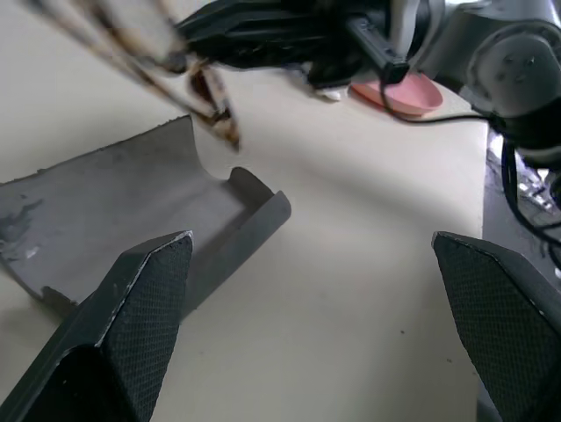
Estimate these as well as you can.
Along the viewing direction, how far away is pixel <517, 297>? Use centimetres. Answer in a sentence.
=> Looking through the camera, pixel <517, 297> is about 6.5 centimetres away.
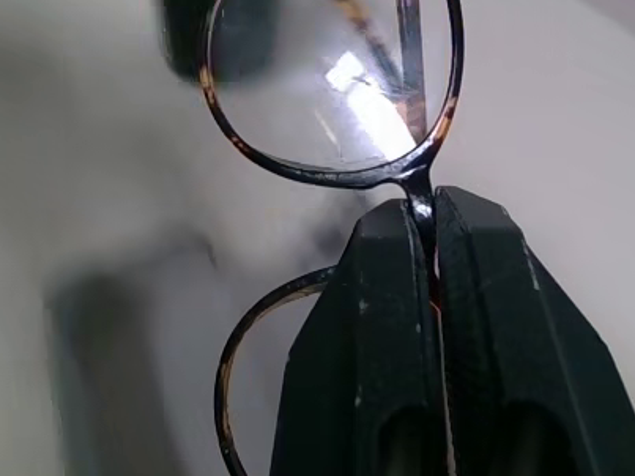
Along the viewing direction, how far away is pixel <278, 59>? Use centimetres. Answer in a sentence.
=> Looking through the camera, pixel <278, 59> is about 11.5 centimetres away.
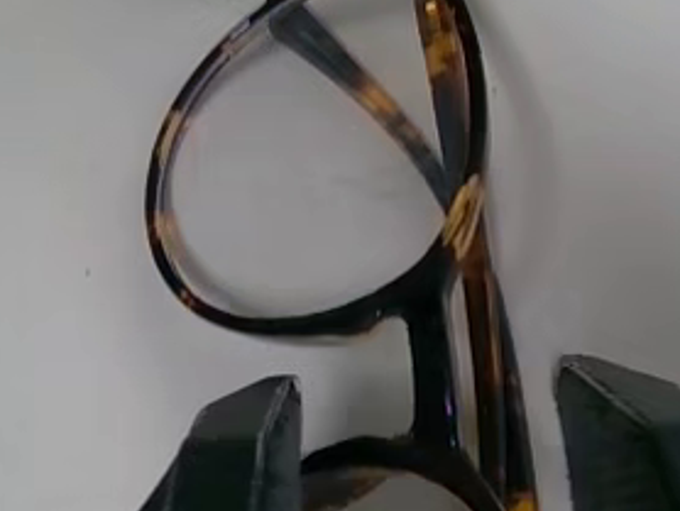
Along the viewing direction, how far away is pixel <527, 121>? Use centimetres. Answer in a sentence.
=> Looking through the camera, pixel <527, 121> is about 13.5 centimetres away.
